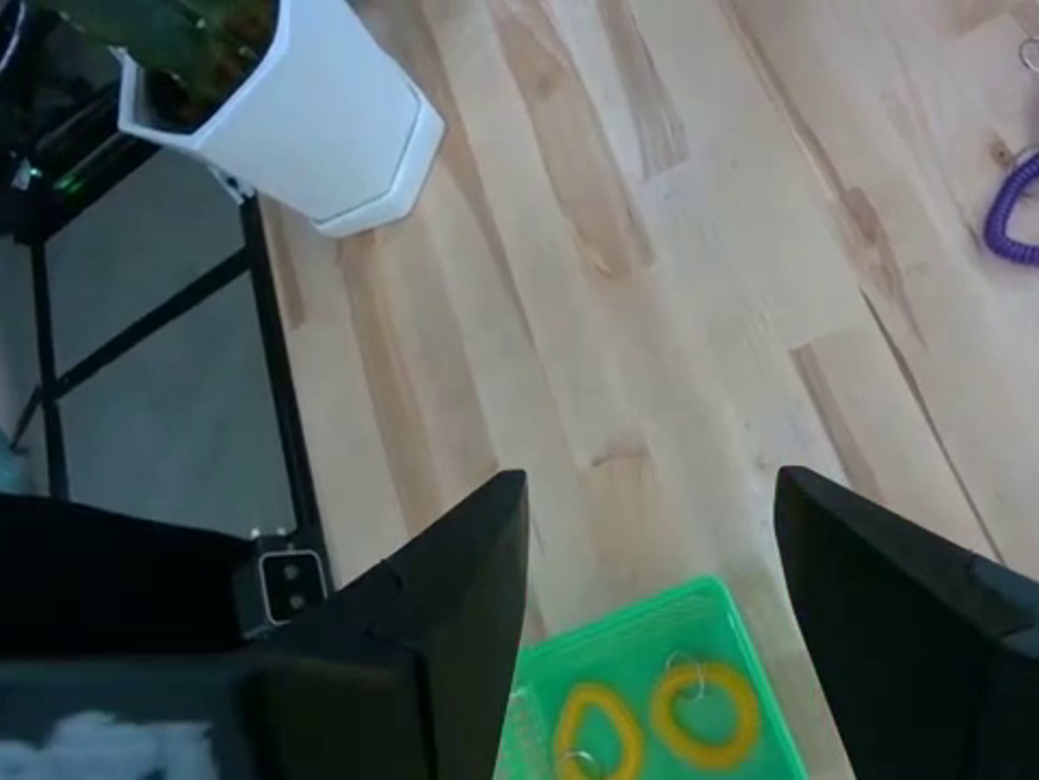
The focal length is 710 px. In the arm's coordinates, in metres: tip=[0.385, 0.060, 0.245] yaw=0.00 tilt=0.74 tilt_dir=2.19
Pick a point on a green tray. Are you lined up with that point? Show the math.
Green tray: pixel (613, 653)
Going straight down, the gripper lands at: (874, 533)
Offset right in the image ≈ -0.129 m
Offset up in the image ≈ -0.060 m
Image right, in the arm's axes = (cos(yaw), sin(yaw)) = (cos(0.00), sin(0.00)) = (1.000, 0.000)
Image up, in the arm's axes = (-sin(yaw), cos(yaw)) = (0.000, 1.000)
Move = offset right × image right + offset up × image up = -0.129 × (1.000, 0.000) + (-0.060) × (0.000, 1.000) = (-0.129, -0.060) m
New position = tip + move = (0.385, 0.060) + (-0.129, -0.060) = (0.256, 0.000) m
Length of the move = √((-0.129)² + (-0.060)²) = 0.142 m
Lined up (within 0.02 m)? 0.142 ≥ 0.02, so no
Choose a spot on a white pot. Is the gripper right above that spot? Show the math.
White pot: pixel (325, 131)
Going straight down, the gripper lands at: (874, 533)
Offset right in the image ≈ -0.267 m
Offset up in the image ≈ 0.226 m
Image right, in the arm's axes = (cos(yaw), sin(yaw)) = (cos(0.00), sin(0.00)) = (1.000, 0.000)
Image up, in the arm's axes = (-sin(yaw), cos(yaw)) = (0.000, 1.000)
Move = offset right × image right + offset up × image up = -0.267 × (1.000, 0.000) + 0.226 × (0.000, 1.000) = (-0.267, 0.226) m
New position = tip + move = (0.385, 0.060) + (-0.267, 0.226) = (0.118, 0.286) m
Length of the move = √((-0.267)² + 0.226²) = 0.350 m
Lined up (within 0.02 m)? 0.350 ≥ 0.02, so no
